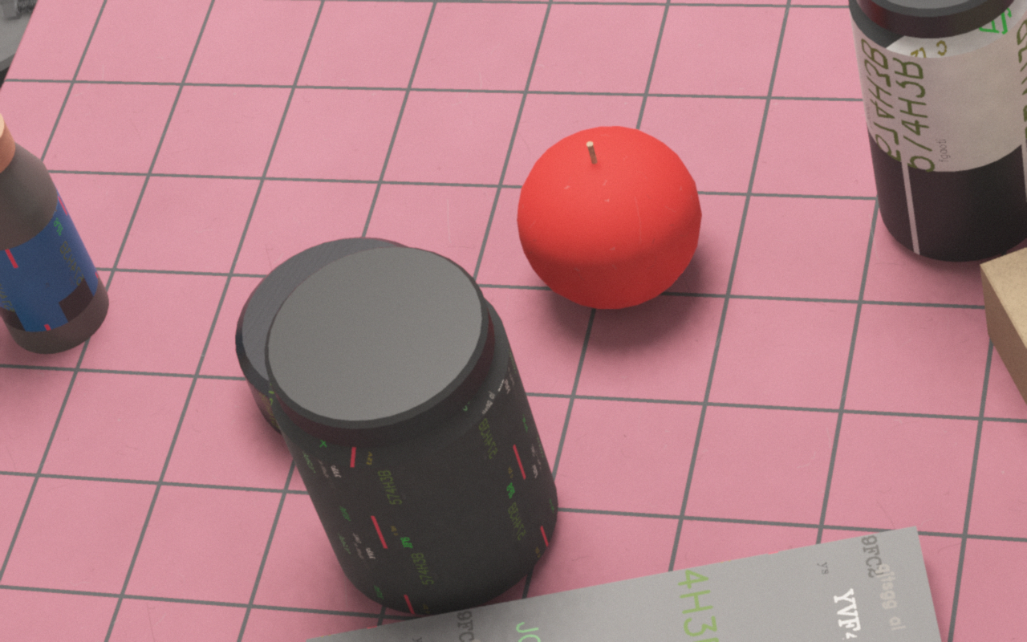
What's the distance from my viewpoint to the jar located at (411, 429)? Answer: 961 millimetres
How far is pixel (998, 176) away from the jar located at (411, 429)? Answer: 252 millimetres
In terms of distance to the camera, which is greater: pixel (420, 639) or pixel (510, 140)? Answer: pixel (510, 140)
